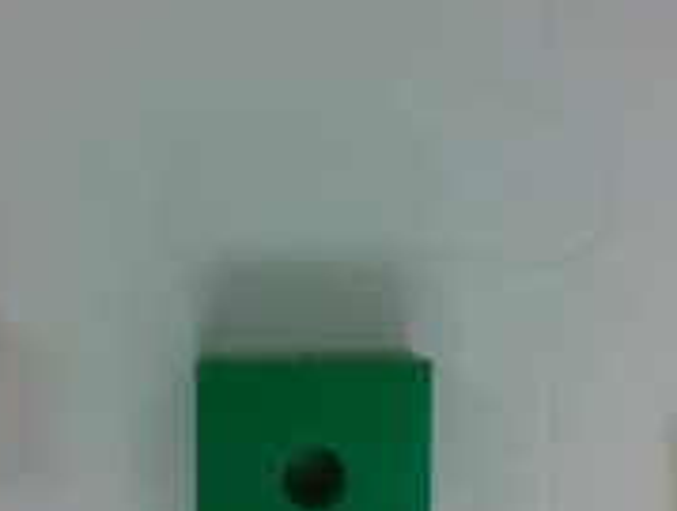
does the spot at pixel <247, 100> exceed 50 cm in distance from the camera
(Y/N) N
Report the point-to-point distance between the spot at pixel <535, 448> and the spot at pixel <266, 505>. 7.7 cm
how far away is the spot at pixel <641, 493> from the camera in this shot 30.6 cm
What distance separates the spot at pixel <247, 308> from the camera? 29.6 cm
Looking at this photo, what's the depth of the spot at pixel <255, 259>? 29.6 cm
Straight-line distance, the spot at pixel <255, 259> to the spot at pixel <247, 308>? 1.3 cm
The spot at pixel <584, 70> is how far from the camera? 30.5 cm
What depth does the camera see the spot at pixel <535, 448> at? 30.3 cm
